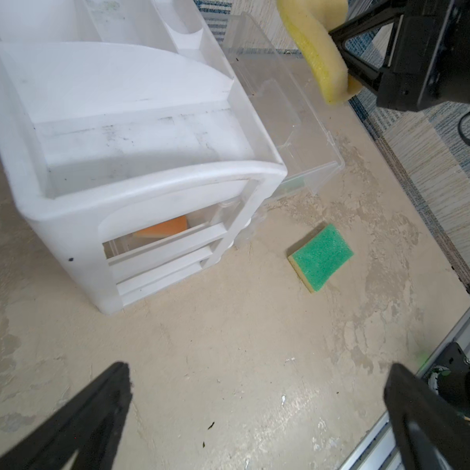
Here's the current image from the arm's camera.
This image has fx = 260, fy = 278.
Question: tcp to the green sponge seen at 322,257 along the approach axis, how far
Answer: 32.9 centimeters

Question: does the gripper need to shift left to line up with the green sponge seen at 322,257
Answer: no

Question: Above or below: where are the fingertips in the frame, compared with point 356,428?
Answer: above

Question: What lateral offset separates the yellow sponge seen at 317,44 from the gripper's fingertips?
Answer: 4.5 centimeters to the right

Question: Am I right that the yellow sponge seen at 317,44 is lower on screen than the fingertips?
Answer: no

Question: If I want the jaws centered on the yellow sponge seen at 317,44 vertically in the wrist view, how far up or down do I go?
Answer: 11.6 centimeters up

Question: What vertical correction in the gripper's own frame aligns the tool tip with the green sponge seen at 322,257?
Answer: 16.3 centimeters down

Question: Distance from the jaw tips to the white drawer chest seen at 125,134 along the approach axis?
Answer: 14.0 centimeters

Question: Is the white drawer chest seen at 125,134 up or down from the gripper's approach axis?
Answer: up

